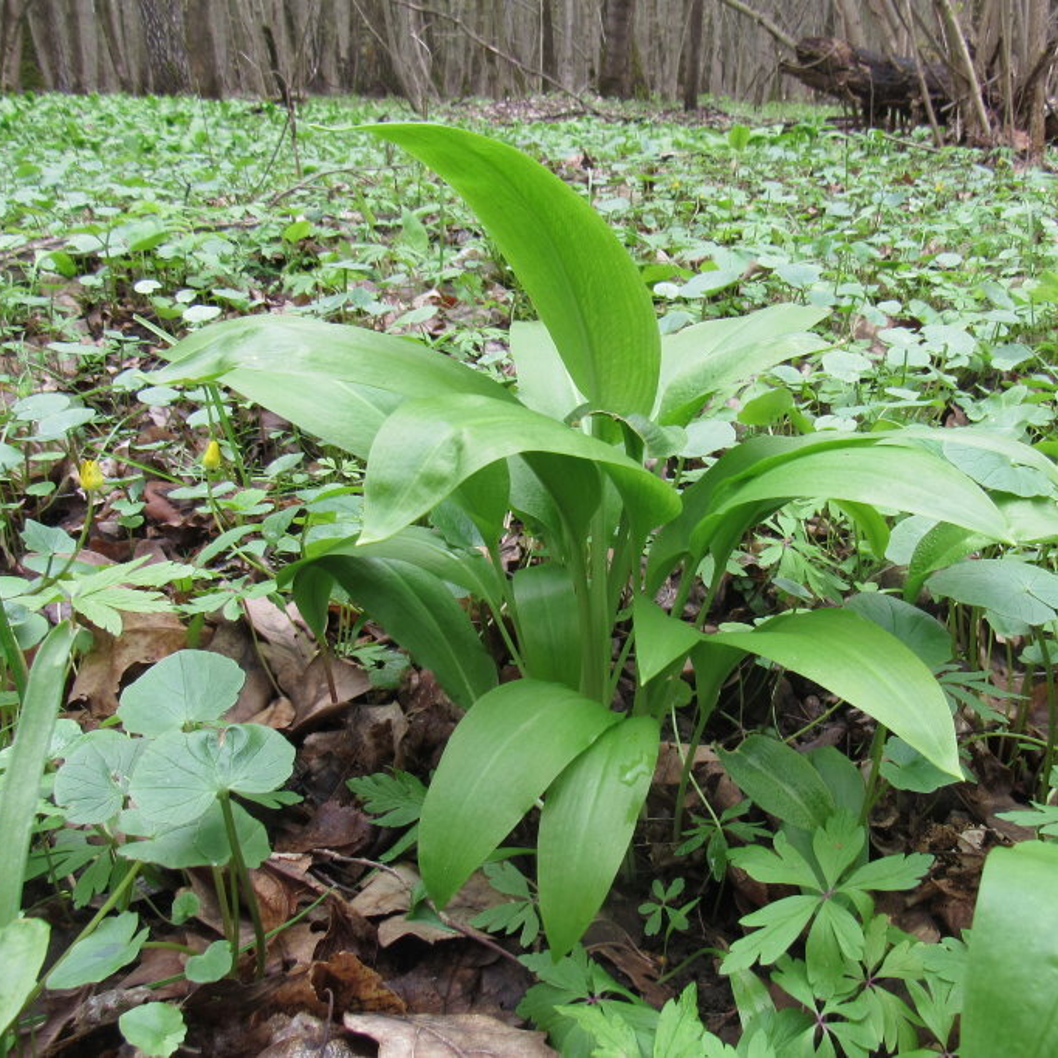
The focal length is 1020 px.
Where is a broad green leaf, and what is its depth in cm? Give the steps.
Location: (321, 374)
Edge pixels: (164, 353), (507, 395)
Size in the image = sqrt((507 - 164)^2 + (395 - 353)^2) = 346 px
Real size: about 10.1 cm
Depth = focal length * real size / size in the image = 1020 * 10.1 / 346 = 29.8 cm
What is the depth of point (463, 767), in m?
0.27
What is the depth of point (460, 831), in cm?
26.5
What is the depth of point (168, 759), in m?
0.27
